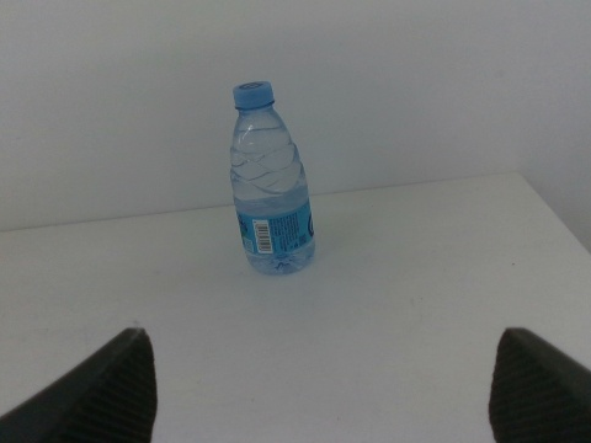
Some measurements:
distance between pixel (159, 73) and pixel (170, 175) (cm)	11.8
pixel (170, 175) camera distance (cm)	64.7
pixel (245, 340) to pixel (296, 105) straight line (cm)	28.3
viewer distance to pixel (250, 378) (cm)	37.9
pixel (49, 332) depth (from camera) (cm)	46.1
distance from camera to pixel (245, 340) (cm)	41.9
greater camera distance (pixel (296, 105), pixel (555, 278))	pixel (296, 105)
